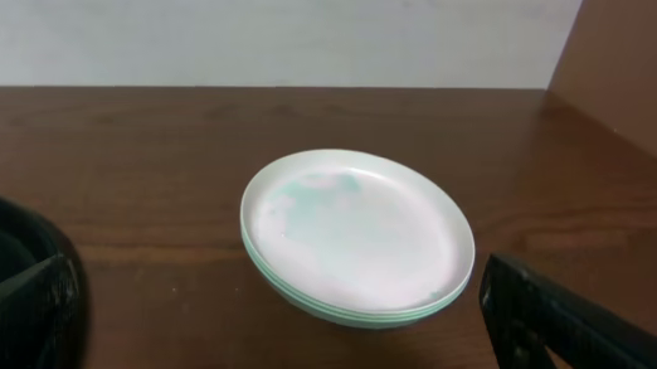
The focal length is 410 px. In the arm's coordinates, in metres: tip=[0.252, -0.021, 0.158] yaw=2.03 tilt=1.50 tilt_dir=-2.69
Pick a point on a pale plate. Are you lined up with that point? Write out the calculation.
Pale plate: pixel (358, 232)
Spot straight below the gripper: below the image
Error right in the image ≈ 0.075 m
Error up in the image ≈ 0.199 m
Image right, in the arm's axes = (cos(yaw), sin(yaw)) = (cos(2.03), sin(2.03)) = (-0.443, 0.896)
Image up, in the arm's axes = (-sin(yaw), cos(yaw)) = (-0.896, -0.443)
Move = error right * image right + error up * image up = 0.075 * (-0.443, 0.896) + 0.199 * (-0.896, -0.443) = (-0.212, -0.021) m
Target = tip + move = (0.252, -0.021) + (-0.212, -0.021) = (0.040, -0.042) m
Distance to move = sqrt((-0.212)^2 + (-0.021)^2) = 0.213 m
Lined up (within 0.02 m)? 0.213 >= 0.02, so no
